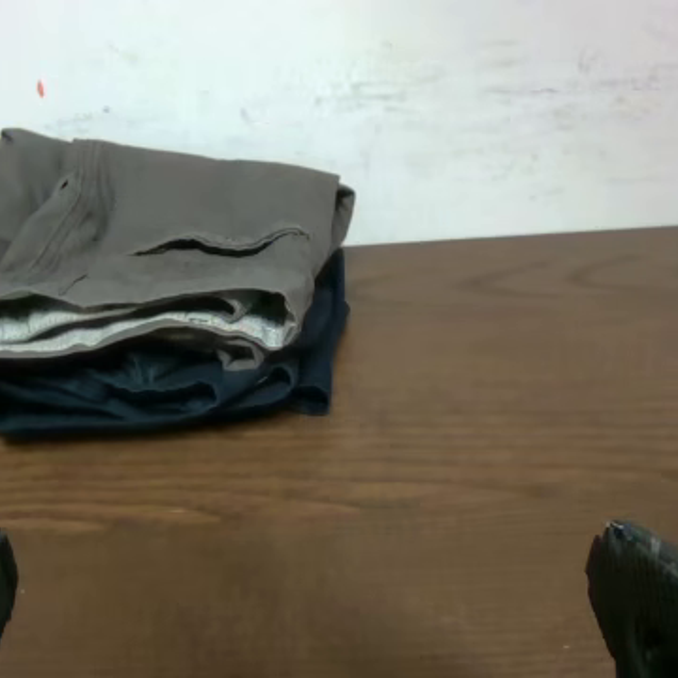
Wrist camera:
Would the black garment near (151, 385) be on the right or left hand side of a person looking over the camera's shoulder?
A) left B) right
A)
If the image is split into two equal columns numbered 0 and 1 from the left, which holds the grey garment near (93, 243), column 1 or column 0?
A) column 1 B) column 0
B)
